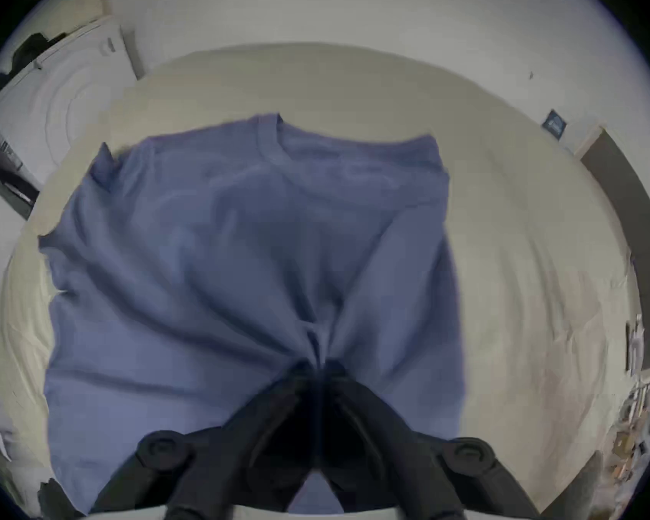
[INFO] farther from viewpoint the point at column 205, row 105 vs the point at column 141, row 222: the point at column 205, row 105
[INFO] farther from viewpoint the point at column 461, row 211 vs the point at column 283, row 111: the point at column 283, row 111
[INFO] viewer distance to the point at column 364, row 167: 7.5 inches
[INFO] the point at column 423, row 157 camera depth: 7.8 inches
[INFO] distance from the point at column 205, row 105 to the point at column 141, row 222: 7.8 inches
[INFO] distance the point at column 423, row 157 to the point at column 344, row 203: 4.1 inches
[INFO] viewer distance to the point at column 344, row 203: 7.3 inches
